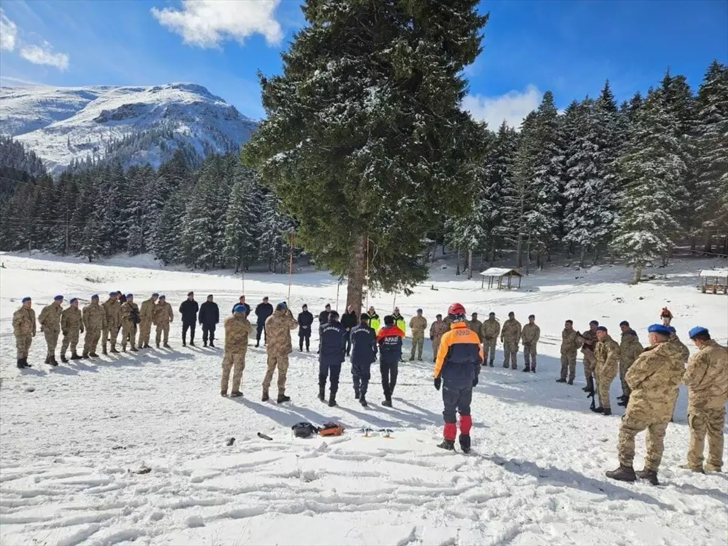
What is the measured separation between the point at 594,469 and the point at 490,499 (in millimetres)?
2213

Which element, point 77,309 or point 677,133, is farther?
point 677,133

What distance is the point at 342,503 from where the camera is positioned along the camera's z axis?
15.3ft

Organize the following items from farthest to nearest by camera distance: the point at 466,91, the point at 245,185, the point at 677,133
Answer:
1. the point at 245,185
2. the point at 677,133
3. the point at 466,91

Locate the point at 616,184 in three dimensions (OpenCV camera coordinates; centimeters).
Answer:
(2499, -879, 4181)

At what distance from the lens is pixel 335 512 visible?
4.47 metres

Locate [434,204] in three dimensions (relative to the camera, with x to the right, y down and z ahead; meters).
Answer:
(2.50, -2.44, 14.98)

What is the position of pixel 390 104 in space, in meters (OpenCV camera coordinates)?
(0.85, -5.43, 13.64)

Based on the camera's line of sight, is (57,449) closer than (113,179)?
Yes

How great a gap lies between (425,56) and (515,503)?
1318 centimetres

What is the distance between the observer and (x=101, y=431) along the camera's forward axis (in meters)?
6.99

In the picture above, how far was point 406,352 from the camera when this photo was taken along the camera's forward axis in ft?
55.3

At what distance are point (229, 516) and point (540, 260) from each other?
46.6 metres

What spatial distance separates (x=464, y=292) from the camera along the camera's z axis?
38.5 m

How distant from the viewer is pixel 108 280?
39.7 m

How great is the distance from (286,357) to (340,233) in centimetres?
728

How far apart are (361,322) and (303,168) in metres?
7.34

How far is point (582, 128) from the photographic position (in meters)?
45.8

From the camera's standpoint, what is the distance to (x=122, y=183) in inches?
2936

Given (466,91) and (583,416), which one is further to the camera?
(466,91)

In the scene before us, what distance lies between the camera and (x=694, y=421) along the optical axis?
6.44 m

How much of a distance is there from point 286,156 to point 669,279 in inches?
1323

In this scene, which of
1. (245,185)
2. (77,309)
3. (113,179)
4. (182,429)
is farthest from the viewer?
(113,179)
